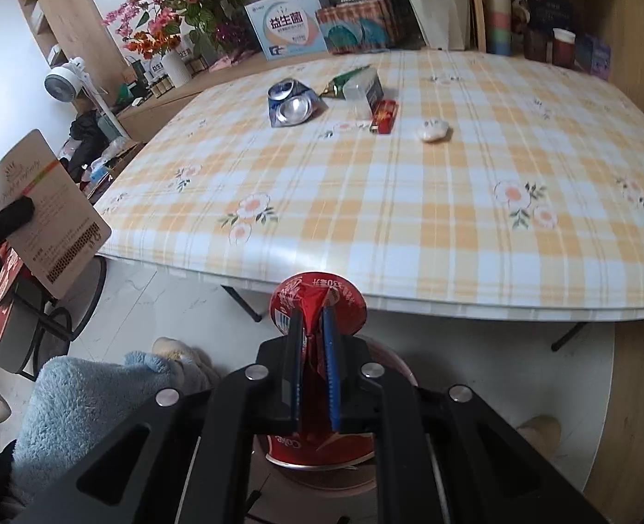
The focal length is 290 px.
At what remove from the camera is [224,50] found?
957 mm

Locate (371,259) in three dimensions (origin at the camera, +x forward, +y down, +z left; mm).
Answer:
(228, -2, -40)

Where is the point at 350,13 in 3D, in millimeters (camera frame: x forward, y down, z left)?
(522, -633, -83)

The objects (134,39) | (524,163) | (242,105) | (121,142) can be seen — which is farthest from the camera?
(121,142)

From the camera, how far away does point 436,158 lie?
271 millimetres

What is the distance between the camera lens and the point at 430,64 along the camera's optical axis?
0.424 m

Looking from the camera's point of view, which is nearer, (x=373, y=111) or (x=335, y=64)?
(x=373, y=111)

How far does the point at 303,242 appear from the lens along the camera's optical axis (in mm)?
253

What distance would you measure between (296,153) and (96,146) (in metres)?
1.830

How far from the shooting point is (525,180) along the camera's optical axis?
22.4 cm

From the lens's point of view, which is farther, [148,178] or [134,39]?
[134,39]

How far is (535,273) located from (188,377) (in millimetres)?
677

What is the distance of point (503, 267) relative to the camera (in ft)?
0.625

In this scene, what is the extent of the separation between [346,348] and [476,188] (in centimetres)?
22.2

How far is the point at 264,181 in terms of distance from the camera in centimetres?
31.9

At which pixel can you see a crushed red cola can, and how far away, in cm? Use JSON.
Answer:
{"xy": [317, 302], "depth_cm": 12.7}

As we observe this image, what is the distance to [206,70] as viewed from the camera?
1079 millimetres

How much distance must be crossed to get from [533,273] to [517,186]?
96 millimetres
